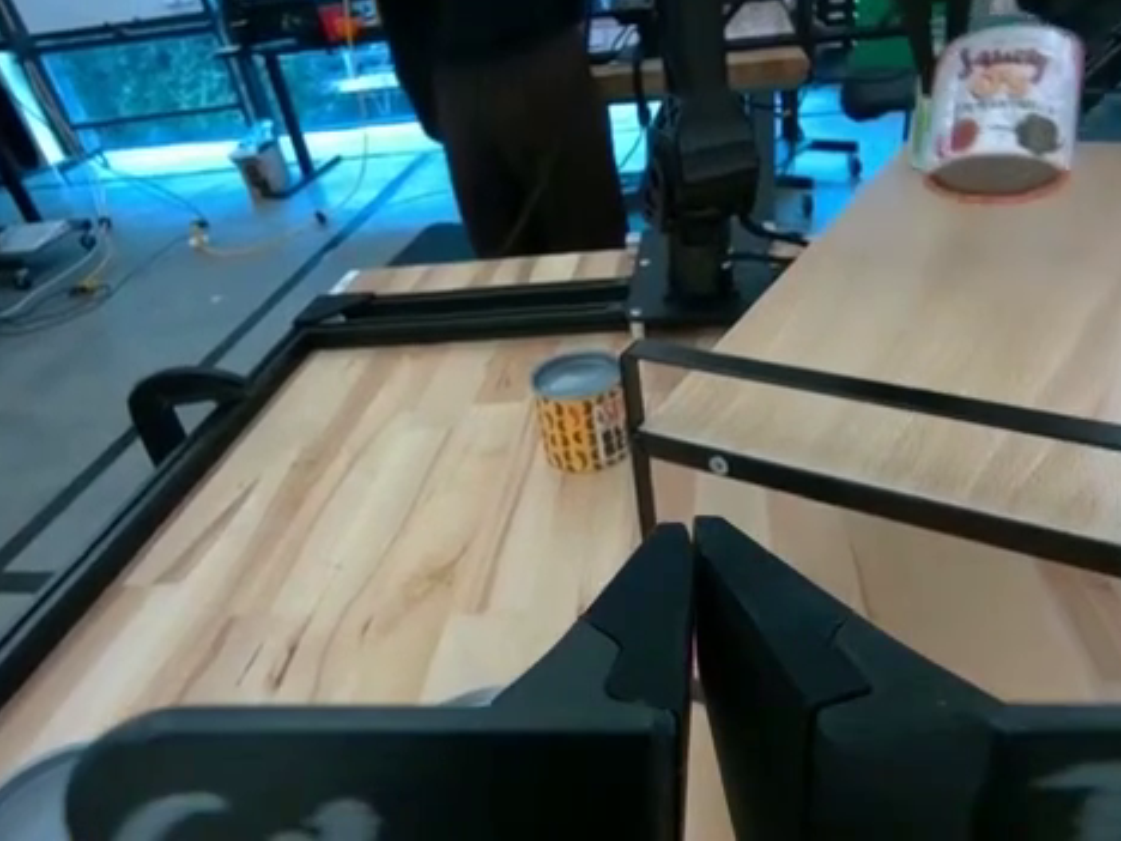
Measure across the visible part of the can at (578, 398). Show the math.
Real size ≈ 8.1 cm
Edge pixels: (573, 353), (588, 471)
Apparent size = sqrt((588 - 573)^2 + (471 - 353)^2) = 119 px
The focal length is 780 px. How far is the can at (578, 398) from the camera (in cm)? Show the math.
Distance = focal length * real size / apparent size = 780 * 8.1 / 119 = 53.1 cm
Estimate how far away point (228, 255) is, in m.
3.336
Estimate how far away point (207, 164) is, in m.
4.251
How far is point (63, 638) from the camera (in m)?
0.434
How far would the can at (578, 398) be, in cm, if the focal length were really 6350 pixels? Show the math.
Distance = focal length * real size / apparent size = 6350 * 8.1 / 119 = 432.2 cm
